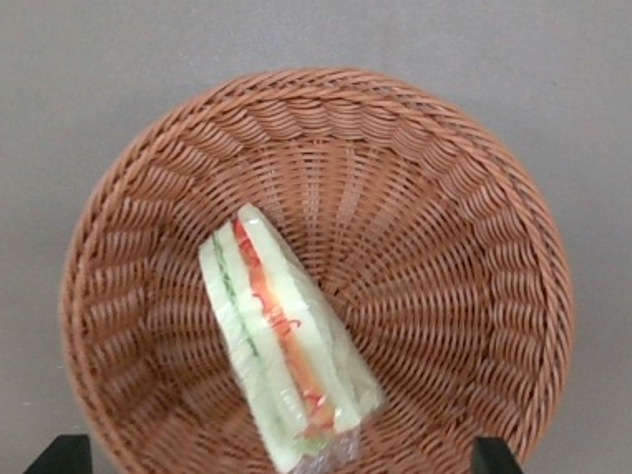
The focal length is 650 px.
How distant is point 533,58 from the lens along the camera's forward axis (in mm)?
389

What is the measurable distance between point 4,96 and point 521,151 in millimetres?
324

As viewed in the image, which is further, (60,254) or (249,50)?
(60,254)

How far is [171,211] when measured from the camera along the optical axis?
1.316 ft

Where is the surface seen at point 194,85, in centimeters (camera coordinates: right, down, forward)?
(-7.4, -9.4, 39.9)

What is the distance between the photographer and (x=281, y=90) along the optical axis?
34.1 cm

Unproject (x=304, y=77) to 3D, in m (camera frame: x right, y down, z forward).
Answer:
(-0.006, -0.085, 0.341)

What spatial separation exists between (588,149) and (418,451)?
220mm

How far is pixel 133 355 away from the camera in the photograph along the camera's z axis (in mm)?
405

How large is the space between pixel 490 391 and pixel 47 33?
351mm

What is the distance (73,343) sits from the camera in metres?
0.375

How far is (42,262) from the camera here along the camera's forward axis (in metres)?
0.421

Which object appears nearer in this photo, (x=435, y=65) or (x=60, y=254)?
(x=435, y=65)

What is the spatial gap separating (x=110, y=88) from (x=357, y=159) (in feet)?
0.523

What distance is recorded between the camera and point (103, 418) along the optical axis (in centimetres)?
37.9

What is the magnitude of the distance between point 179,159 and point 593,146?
252 mm

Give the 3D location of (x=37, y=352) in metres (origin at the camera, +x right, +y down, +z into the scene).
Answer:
(-0.185, 0.077, 0.432)

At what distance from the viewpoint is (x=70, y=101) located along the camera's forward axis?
404 mm

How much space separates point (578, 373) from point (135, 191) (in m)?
0.305

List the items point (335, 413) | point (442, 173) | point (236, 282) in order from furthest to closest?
point (442, 173) → point (236, 282) → point (335, 413)

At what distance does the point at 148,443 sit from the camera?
39.7cm

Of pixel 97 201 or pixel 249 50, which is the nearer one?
pixel 97 201

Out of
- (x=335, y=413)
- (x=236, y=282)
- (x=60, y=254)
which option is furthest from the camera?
(x=60, y=254)
